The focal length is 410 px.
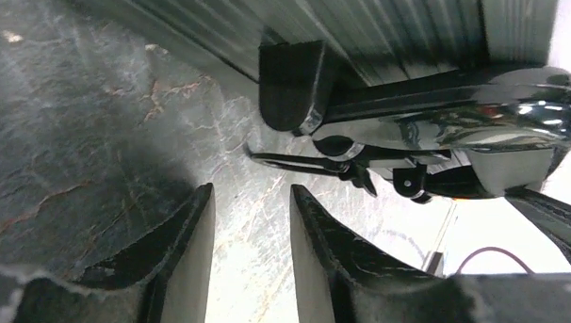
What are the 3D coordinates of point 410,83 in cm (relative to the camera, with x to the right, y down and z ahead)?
(3.1, -2.0, 10.4)

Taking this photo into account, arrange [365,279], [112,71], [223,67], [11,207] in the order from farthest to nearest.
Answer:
[223,67] > [112,71] > [11,207] > [365,279]

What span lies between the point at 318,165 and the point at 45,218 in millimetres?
108

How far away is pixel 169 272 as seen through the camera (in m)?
0.075

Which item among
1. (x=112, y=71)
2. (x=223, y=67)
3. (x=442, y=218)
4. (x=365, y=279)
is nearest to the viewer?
(x=365, y=279)

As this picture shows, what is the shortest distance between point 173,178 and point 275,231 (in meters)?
0.076

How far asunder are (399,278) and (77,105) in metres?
0.088

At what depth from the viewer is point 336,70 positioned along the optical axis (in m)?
0.116

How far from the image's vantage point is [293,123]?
0.110 meters

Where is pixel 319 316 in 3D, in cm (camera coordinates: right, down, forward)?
(0.6, 2.8, 7.5)

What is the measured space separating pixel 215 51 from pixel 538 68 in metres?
0.085

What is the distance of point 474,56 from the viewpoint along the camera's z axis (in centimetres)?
10.1

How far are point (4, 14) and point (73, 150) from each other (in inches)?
1.41

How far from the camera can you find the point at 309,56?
4.26 inches

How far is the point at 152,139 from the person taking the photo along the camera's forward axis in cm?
12.7

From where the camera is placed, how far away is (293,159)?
0.592 feet

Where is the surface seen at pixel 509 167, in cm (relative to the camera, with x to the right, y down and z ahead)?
(6.9, 0.2, 13.1)

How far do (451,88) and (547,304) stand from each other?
0.071 m

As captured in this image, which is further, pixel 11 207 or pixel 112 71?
pixel 112 71

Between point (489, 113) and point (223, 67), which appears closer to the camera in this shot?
point (489, 113)

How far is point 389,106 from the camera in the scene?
4.21 inches

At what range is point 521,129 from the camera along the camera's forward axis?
9.4cm

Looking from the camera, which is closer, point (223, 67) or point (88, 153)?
point (88, 153)
